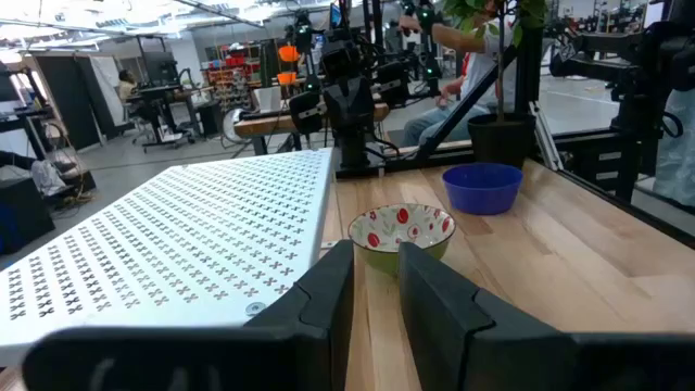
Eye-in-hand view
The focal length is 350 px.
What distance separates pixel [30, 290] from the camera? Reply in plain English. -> It's roughly 0.6 ft from the lens.
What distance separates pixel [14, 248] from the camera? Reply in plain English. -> It's roughly 8.3 ft from the lens.
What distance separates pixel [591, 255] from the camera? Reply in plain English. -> It's roughly 1.2 ft from the lens.
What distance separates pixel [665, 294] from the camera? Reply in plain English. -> It's roughly 1.0 ft from the lens.
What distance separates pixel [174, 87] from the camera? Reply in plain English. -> It's roughly 12.5 ft from the lens.
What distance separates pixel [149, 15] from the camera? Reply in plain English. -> It's roughly 12.3 ft from the lens.
